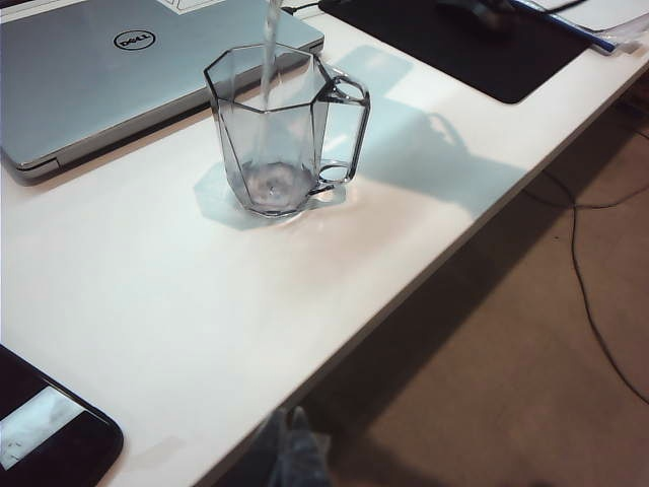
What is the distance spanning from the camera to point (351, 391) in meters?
1.077

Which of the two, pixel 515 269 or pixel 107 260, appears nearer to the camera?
pixel 107 260

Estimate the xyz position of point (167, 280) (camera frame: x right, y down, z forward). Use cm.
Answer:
(-11.3, 2.5, 31.6)

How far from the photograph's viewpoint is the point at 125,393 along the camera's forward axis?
0.875 ft

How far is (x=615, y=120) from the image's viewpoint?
186.6 centimetres

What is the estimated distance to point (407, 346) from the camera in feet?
3.800

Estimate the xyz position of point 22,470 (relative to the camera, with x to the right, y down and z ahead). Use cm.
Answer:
(-15.5, 11.3, 22.9)

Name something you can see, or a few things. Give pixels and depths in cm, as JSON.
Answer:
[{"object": "mug", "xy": [279, 132], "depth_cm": 29.3}]

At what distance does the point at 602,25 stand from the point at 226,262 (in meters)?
0.589

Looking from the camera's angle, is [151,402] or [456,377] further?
[456,377]

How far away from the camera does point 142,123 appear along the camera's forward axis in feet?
1.311

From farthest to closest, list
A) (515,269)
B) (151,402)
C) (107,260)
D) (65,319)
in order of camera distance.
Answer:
(515,269), (107,260), (65,319), (151,402)

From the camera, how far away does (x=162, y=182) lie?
0.375 metres

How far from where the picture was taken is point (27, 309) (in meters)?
0.296

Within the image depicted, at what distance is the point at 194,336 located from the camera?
29.1 centimetres

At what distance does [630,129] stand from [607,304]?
3.043ft

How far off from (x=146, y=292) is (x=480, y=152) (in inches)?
12.16

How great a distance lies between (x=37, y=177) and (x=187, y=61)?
0.577ft
